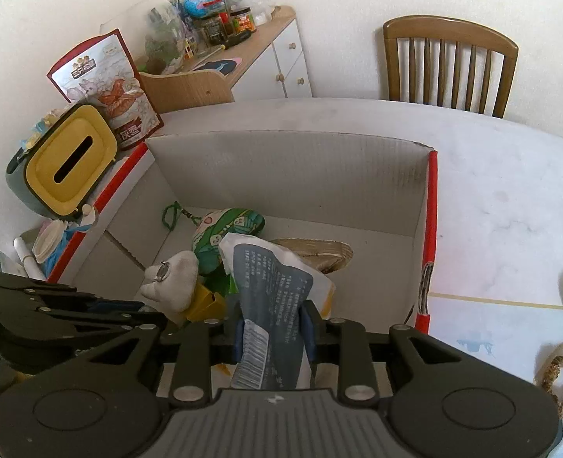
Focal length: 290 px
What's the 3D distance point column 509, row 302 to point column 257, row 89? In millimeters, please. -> 635mm
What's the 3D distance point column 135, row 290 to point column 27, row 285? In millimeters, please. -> 145mm
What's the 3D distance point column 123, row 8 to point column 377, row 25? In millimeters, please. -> 810mm
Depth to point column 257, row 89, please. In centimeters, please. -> 62.9cm
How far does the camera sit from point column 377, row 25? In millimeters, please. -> 787mm
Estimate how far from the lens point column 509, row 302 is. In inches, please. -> 8.0in
